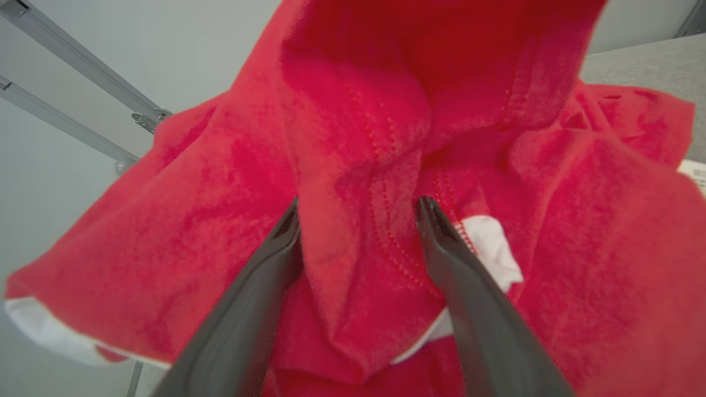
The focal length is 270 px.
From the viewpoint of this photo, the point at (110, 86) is 50.6 centimeters away.
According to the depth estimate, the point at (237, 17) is 40.4 centimeters from the camera.
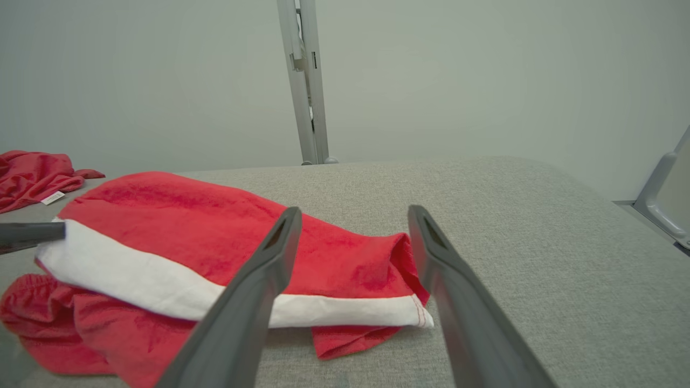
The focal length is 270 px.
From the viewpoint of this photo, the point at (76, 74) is 61.5 centimeters away.
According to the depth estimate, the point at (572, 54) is 57.4 centimeters from the camera.
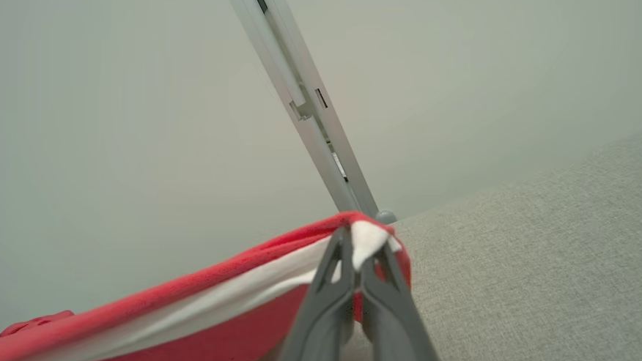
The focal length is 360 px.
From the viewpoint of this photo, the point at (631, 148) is 34.0 centimeters away.
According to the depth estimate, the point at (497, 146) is 63.3 centimeters from the camera.
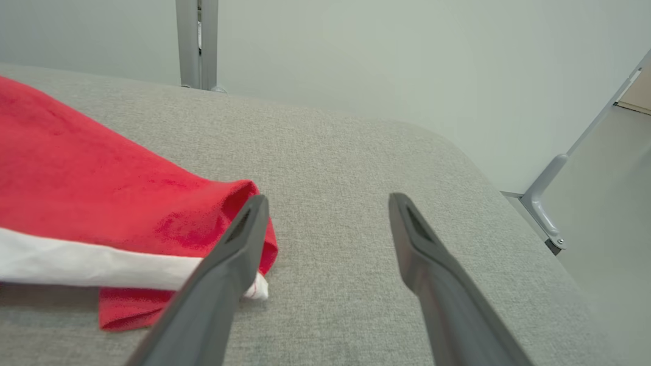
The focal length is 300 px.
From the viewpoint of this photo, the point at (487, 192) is 35.2 centimeters away.
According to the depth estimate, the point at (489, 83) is 69.9 centimeters from the camera.
